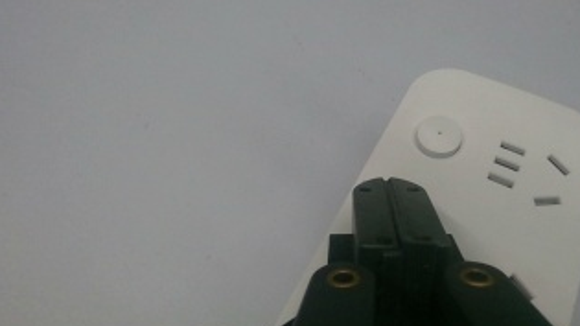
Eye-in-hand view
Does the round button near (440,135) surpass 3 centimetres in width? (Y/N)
N
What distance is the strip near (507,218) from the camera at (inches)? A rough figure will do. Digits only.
4
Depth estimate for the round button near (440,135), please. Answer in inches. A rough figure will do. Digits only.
5
